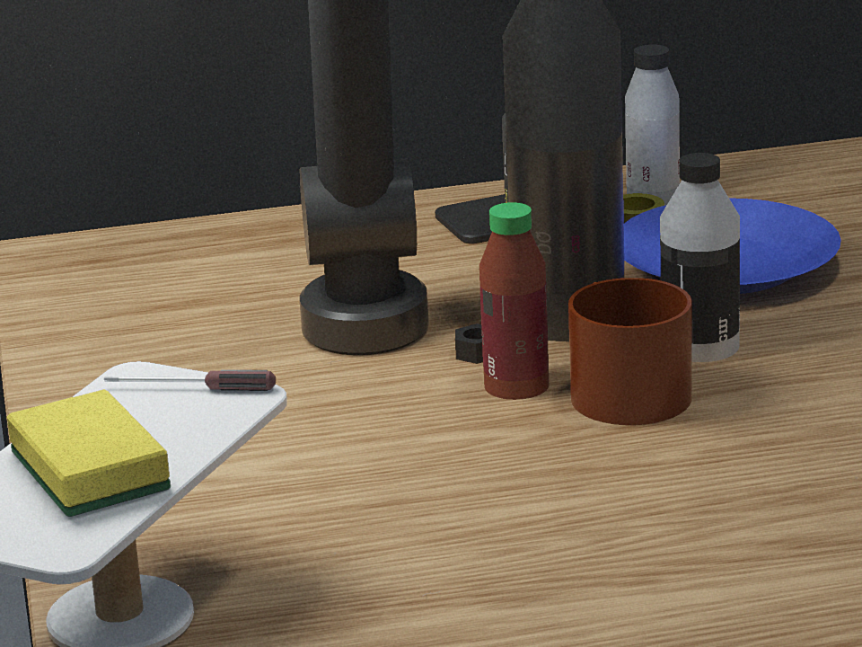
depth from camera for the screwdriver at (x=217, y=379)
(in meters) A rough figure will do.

1.6 m

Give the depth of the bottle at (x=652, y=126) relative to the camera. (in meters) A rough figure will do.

2.1 m

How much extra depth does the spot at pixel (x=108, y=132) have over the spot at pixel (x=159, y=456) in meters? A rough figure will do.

0.9 m

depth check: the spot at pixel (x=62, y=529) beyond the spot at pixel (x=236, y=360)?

No

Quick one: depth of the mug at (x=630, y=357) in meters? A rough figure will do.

1.7 m

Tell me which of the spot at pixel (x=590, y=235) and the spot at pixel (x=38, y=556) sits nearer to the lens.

The spot at pixel (x=38, y=556)

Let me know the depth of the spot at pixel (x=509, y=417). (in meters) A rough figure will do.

1.8 m

